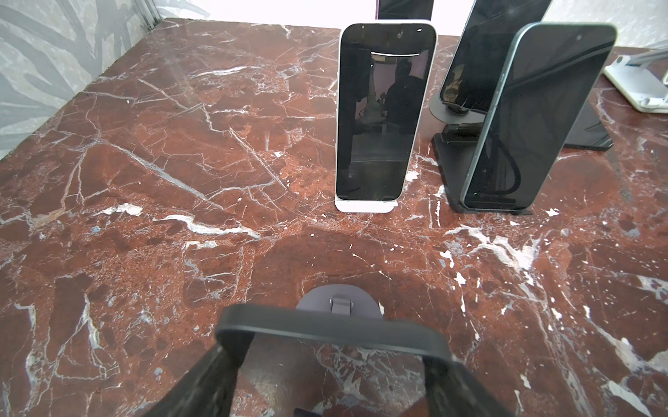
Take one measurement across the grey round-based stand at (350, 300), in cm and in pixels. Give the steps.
Physical span: about 6.7 cm
Edges: (305, 295), (377, 303)
Span in pixels = sqrt((377 - 305)^2 + (303 - 295)^2) = 72 px
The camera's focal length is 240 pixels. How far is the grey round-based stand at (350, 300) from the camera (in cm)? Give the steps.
Depth = focal length * physical span / span in pixels = 240 * 6.7 / 72 = 22.3 cm
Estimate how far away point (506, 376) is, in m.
0.187
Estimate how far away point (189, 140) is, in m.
0.333
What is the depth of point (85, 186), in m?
0.295
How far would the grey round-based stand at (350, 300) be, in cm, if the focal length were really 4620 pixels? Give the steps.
Depth = focal length * physical span / span in pixels = 4620 * 6.7 / 72 = 429.9 cm
